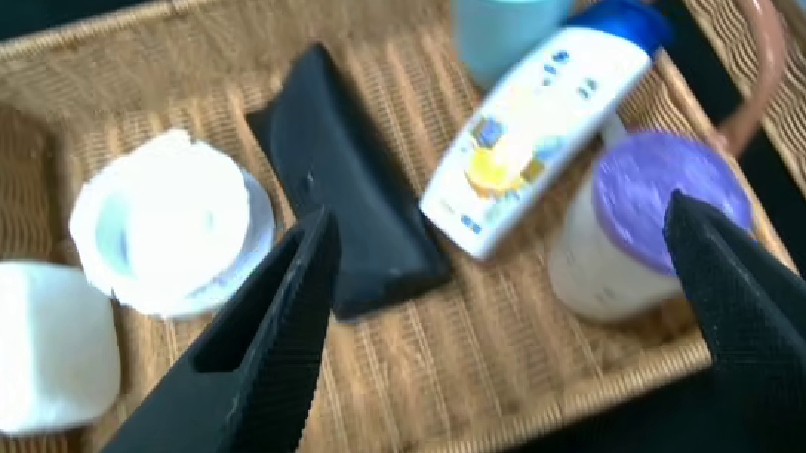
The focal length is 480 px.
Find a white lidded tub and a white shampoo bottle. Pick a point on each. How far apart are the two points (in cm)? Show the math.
White lidded tub: at (169, 227), depth ~ 28.5 cm
White shampoo bottle: at (540, 123), depth ~ 24.0 cm
Gap in the image plane ~ 22.0 cm
Depth gap = 28.5 - 24.0 = 4.5 cm
Total distance = sqrt(gap in the image plane**2 + depth gap**2) = sqrt(22.0**2 + 4.5**2) = 22.5 cm
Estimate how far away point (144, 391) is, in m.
0.276
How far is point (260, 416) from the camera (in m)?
0.076
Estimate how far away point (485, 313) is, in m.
0.295
